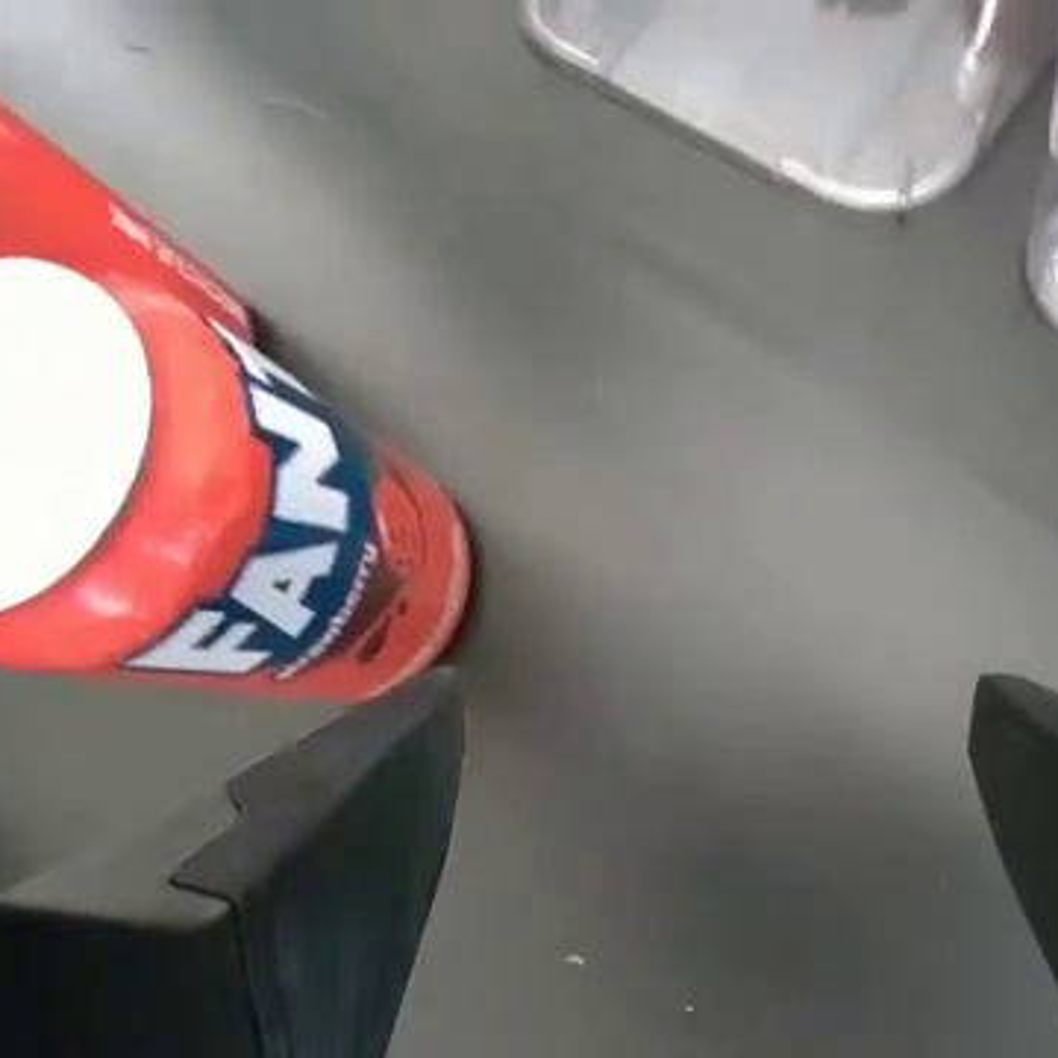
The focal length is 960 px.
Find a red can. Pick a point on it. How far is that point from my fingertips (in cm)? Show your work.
Where the fingertips would meet: at (719, 698), depth ≈ 10.9 cm
Red can: at (101, 498), depth ≈ 13.6 cm
Forward = object depth − fingertip depth = 13.6 − 10.9 = 2.7 cm
Right of the fingertips ≈ -8.6 cm
Down from the fingertips ≈ -2.4 cm
Straight-line distance = √(forward² + right² + down²) = √(2.7² + (-8.6)² + (-2.4)²) = 9.3 cm
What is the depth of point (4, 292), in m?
0.145
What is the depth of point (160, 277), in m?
0.233
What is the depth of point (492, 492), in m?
0.260
